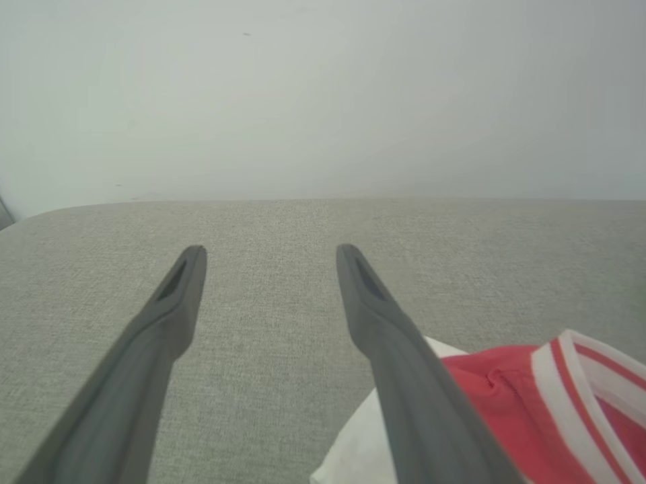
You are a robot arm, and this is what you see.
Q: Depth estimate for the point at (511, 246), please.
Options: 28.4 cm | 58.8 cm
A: 28.4 cm
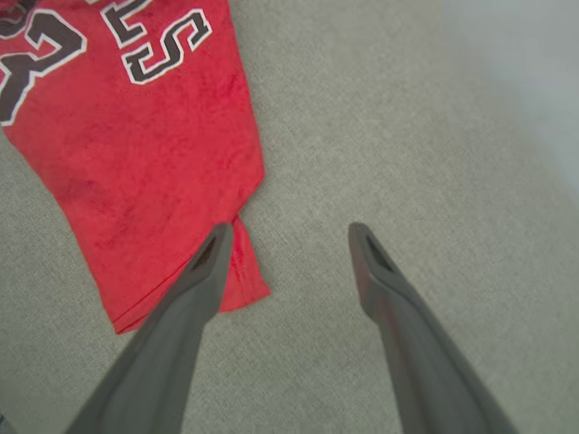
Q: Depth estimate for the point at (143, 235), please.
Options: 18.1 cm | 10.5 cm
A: 18.1 cm
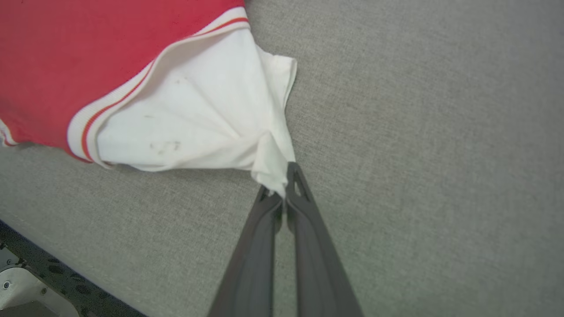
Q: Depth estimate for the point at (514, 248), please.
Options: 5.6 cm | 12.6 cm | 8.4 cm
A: 12.6 cm
